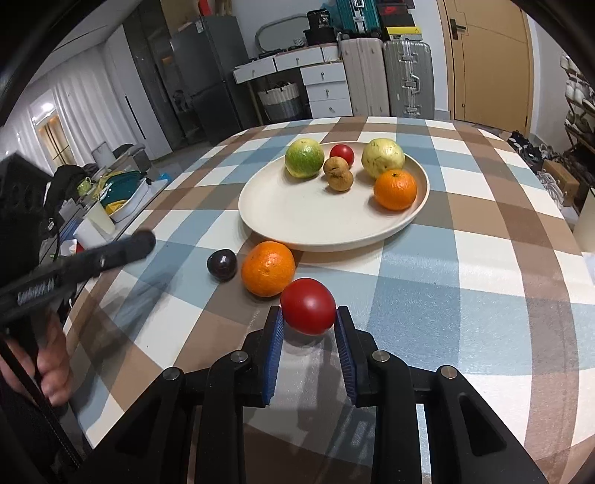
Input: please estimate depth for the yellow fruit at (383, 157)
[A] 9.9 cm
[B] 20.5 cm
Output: B
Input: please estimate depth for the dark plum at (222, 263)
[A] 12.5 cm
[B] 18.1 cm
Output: B
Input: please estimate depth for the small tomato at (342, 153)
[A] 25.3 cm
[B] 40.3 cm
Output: A
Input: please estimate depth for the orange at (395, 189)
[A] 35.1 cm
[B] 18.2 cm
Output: B
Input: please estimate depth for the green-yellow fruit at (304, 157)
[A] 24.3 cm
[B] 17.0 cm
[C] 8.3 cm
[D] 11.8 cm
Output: A
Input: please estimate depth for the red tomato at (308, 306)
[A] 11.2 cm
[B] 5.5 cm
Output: A
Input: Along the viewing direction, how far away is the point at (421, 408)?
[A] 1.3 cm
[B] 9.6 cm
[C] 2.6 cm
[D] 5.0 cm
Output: B
